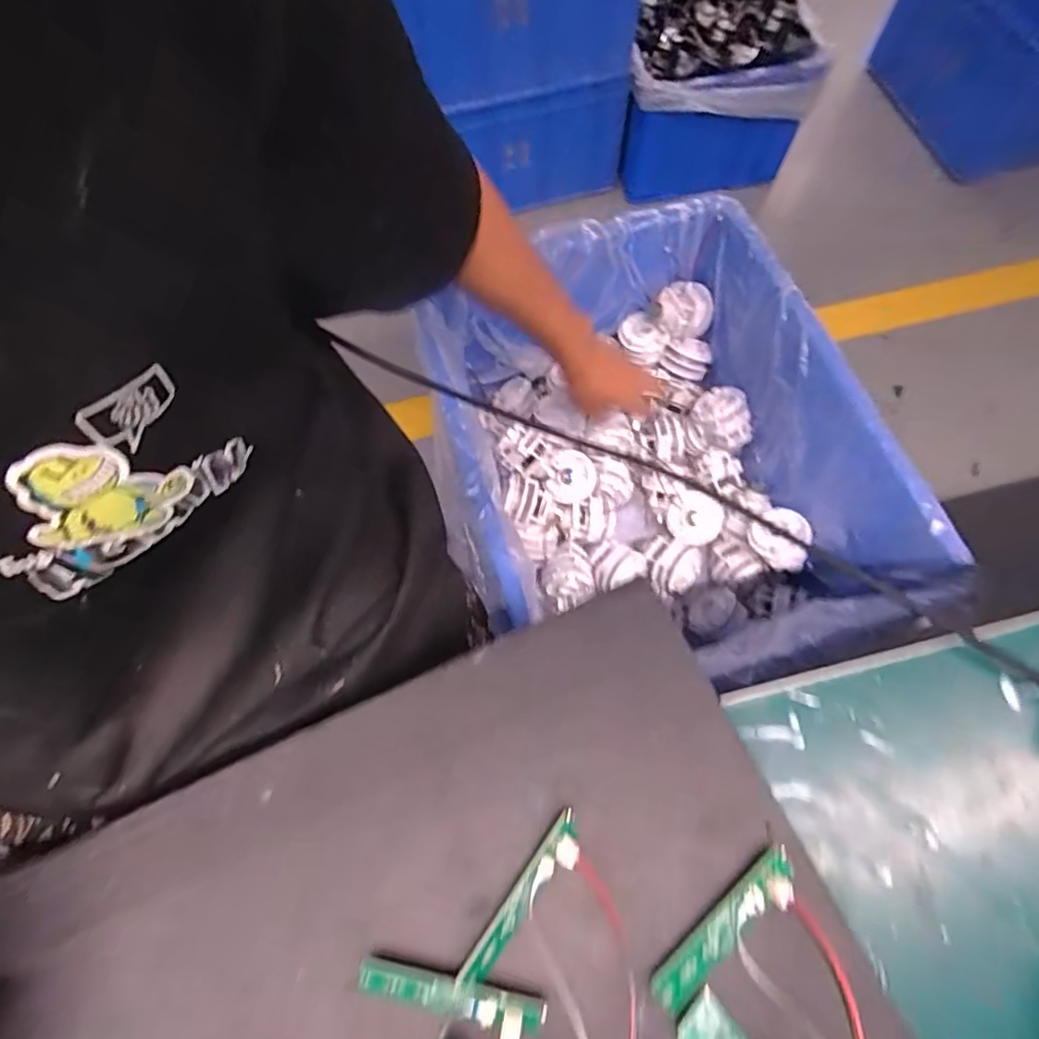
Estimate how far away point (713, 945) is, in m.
0.25
